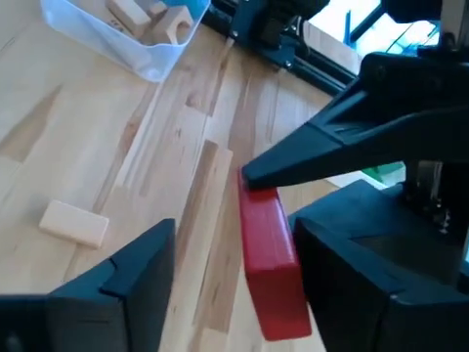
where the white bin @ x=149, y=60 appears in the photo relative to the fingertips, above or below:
above
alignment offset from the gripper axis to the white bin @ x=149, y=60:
4 inches left, 2 inches up
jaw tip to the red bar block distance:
1 inch
